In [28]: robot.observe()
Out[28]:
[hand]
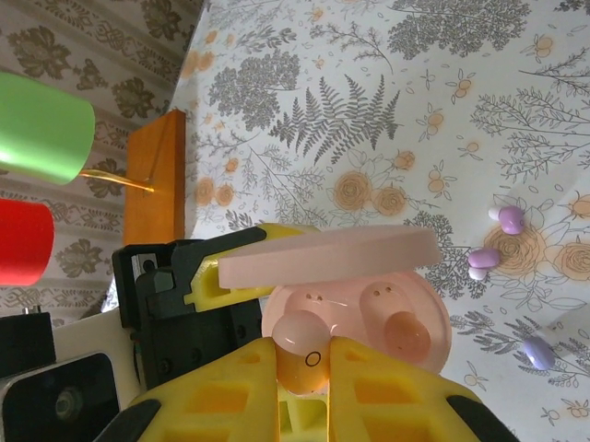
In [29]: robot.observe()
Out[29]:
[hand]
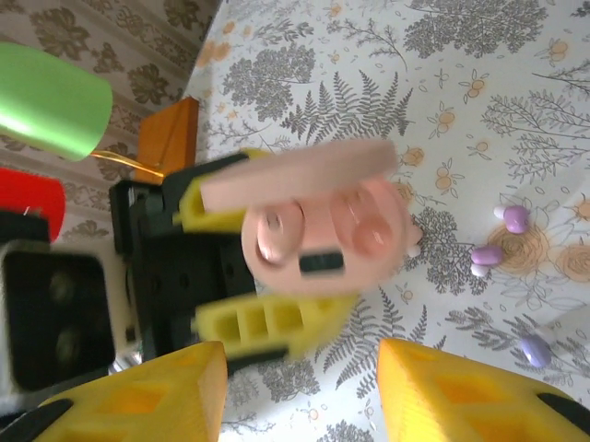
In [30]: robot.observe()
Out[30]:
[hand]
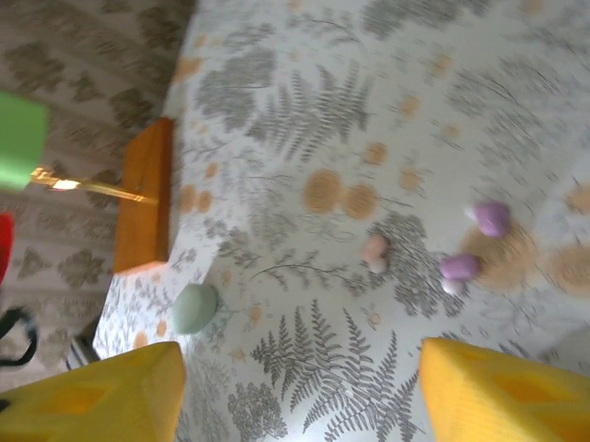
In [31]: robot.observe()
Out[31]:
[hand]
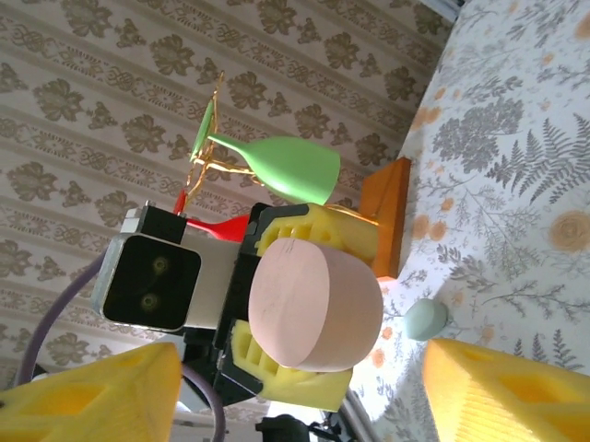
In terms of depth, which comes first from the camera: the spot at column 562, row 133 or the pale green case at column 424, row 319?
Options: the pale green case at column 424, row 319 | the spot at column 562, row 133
the spot at column 562, row 133
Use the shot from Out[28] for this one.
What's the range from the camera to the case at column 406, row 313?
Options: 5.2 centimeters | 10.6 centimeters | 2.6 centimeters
10.6 centimeters
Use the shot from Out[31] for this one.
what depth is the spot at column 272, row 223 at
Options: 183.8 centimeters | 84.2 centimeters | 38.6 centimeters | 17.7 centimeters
17.7 centimeters
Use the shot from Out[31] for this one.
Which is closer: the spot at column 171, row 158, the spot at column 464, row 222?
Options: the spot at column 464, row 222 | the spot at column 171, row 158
the spot at column 464, row 222
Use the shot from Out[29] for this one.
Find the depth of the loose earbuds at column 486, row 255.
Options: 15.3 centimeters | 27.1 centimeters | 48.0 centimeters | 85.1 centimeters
27.1 centimeters
